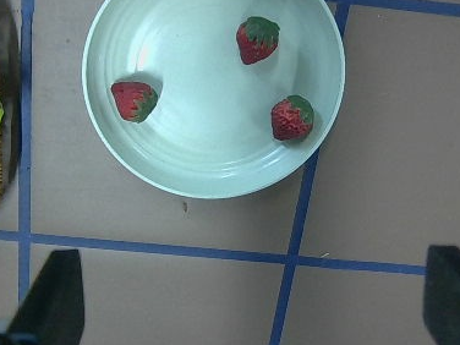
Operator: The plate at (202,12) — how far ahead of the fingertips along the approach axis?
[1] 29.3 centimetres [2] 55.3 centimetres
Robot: 1
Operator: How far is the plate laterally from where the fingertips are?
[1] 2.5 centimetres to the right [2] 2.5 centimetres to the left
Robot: 2
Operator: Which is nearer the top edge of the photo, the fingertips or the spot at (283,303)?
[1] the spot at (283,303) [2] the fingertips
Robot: 2
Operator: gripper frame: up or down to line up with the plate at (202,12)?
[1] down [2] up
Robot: 2
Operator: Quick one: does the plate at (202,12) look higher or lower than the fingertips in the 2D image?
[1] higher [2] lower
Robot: 1
